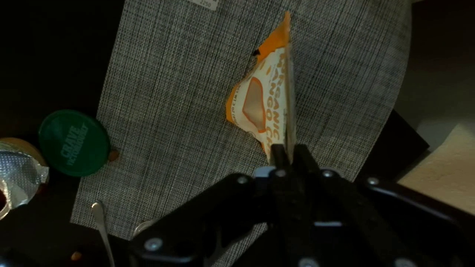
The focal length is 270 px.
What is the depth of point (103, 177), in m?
0.363
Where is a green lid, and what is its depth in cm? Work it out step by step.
Position in the image: (74, 143)
Endpoints: (39, 129), (108, 157)
Span in pixels = √((108 - 39)² + (157 - 129)²) = 74 px
Actual span ≈ 9.0 cm
Depth = focal length × actual span / span in pixels = 270 × 9.0 / 74 = 32.8 cm
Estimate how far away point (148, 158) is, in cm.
35.4
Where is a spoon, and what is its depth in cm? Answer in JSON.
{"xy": [103, 231], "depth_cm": 37.8}
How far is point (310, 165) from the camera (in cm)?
13.9
